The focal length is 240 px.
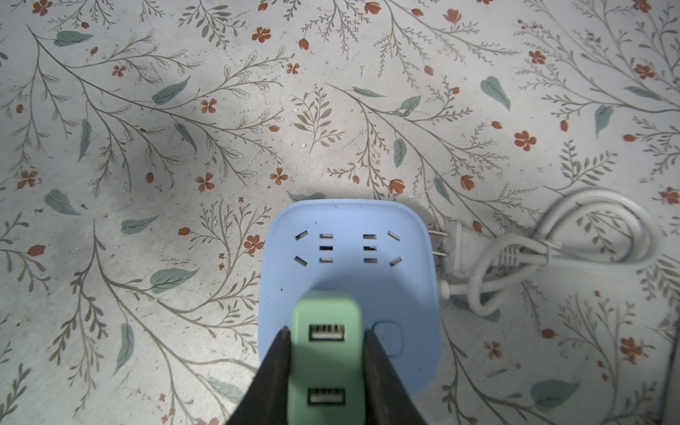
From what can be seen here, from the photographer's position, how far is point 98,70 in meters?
0.203

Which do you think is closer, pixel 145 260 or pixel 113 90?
pixel 145 260

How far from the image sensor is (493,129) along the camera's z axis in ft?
0.623

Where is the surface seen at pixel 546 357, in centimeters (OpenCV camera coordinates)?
(13.7, 8.8, 14.9)

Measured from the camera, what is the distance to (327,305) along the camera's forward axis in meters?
0.083

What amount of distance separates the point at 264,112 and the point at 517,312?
22.4 centimetres

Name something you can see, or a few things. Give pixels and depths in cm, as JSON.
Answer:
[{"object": "blue socket", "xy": [350, 220], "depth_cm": 14.0}, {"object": "green plug", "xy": [326, 367], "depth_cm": 7.9}]

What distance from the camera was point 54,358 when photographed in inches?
5.82

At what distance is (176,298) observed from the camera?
0.157 metres

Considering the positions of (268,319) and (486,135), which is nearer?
(268,319)

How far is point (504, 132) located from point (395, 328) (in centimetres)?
16.9

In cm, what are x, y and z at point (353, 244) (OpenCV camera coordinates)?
(1.5, 2.0, 13.5)

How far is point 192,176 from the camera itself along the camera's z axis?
0.179 meters

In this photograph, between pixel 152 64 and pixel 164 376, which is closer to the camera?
pixel 164 376

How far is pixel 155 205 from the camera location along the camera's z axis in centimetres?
17.3

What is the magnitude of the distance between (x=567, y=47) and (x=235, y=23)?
29.7 cm

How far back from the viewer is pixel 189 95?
197 millimetres

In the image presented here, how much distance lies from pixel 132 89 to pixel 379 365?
25.7 centimetres
